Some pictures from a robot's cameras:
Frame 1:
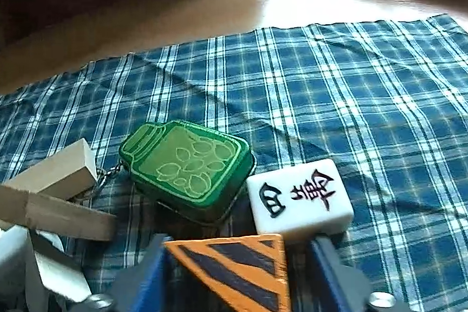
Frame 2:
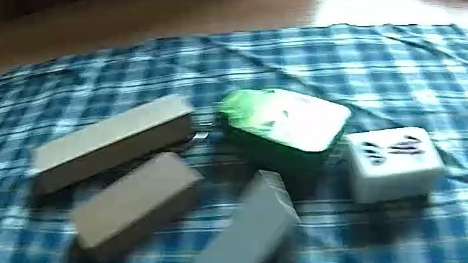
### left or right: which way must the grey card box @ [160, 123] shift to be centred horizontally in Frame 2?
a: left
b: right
b

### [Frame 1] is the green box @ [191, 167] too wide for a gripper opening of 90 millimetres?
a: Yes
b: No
b

